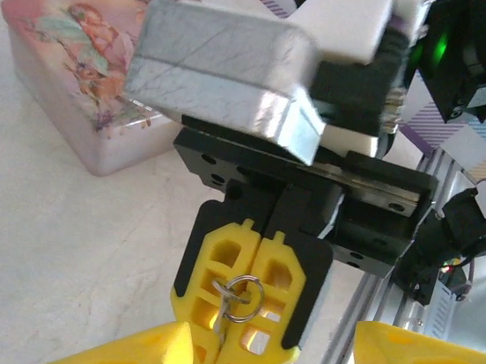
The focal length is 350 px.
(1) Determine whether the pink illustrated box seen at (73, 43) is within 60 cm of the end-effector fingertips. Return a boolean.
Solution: true
